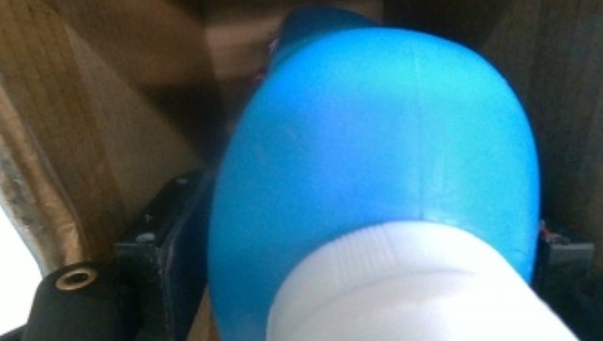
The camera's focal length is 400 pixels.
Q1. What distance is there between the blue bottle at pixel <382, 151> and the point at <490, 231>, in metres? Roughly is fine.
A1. That's roughly 0.02 metres.

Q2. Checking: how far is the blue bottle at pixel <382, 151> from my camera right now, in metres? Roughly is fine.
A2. I'd say 0.06 metres.

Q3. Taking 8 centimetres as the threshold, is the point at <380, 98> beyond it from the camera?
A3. no

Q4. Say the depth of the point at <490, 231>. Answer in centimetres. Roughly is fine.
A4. 7 centimetres.

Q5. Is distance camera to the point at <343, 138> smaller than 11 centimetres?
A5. yes

